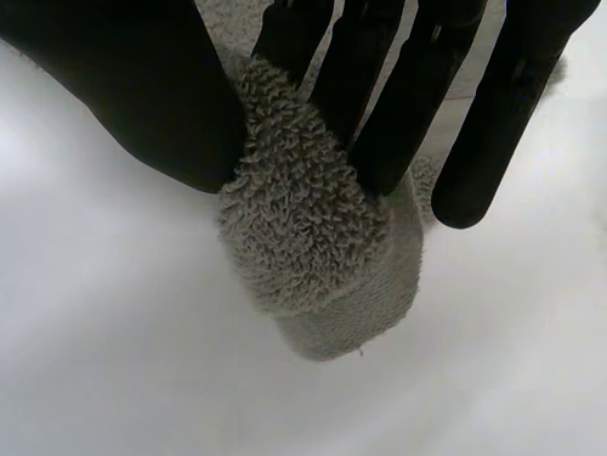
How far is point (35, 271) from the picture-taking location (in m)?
0.217

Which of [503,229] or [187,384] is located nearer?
[187,384]

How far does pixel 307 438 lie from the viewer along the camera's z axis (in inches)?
9.09

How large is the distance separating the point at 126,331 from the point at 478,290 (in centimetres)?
18.3

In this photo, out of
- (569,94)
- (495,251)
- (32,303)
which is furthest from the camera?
(569,94)

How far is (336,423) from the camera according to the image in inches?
9.25

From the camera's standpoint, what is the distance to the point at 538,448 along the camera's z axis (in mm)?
257

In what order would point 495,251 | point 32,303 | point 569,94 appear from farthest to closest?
point 569,94, point 495,251, point 32,303

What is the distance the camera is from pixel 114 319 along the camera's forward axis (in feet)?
0.722

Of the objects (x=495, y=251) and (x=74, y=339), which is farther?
(x=495, y=251)

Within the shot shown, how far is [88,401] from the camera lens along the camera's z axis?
214 millimetres

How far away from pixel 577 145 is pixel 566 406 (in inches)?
6.59

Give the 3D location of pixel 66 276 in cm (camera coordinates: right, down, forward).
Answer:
(-10.8, 2.2, 21.9)

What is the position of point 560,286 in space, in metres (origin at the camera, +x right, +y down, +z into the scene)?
(0.151, 0.034, 0.279)

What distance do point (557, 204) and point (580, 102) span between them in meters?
0.089

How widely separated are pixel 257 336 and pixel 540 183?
0.199 m

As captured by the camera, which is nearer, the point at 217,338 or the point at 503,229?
the point at 217,338

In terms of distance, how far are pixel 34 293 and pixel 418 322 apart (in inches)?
7.28

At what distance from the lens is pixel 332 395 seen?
236mm

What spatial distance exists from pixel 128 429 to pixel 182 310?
56mm

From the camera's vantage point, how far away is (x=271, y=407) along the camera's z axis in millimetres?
229

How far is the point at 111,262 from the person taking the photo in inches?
8.77

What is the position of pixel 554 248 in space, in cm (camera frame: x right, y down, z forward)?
(15.1, 1.2, 28.4)
